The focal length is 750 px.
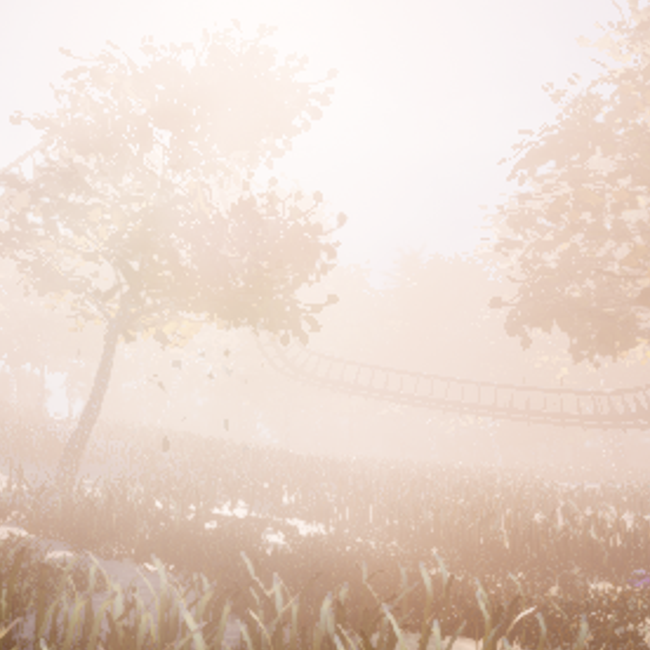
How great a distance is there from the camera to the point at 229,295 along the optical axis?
2287cm

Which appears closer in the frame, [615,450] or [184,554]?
[184,554]

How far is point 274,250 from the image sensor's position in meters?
23.5

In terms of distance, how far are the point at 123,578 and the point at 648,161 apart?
22160 millimetres

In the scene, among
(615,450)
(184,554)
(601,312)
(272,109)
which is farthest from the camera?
(615,450)

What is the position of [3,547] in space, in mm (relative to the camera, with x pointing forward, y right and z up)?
(15338, -6445, -4254)

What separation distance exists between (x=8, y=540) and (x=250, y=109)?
14660 millimetres

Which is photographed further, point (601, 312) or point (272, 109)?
point (601, 312)

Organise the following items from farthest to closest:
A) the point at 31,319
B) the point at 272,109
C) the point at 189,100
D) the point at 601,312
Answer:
1. the point at 31,319
2. the point at 601,312
3. the point at 272,109
4. the point at 189,100

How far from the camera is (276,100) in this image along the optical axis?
24.7m

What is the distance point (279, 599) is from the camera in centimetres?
884

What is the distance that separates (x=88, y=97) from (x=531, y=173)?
19.0 metres

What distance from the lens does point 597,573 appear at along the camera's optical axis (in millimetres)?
21686

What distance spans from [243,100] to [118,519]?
13065mm

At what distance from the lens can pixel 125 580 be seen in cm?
1417

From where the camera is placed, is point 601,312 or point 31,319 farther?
point 31,319

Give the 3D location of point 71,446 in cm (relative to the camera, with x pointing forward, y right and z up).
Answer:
(2284, -767, -343)

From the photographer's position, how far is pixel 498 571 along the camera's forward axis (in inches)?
802

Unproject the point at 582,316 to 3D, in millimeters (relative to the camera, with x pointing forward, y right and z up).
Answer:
(29108, 9111, 672)

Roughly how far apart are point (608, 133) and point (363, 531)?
17.3m

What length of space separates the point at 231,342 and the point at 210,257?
58262 millimetres

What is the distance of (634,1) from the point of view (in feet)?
105

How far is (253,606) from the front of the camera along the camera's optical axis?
10031 millimetres
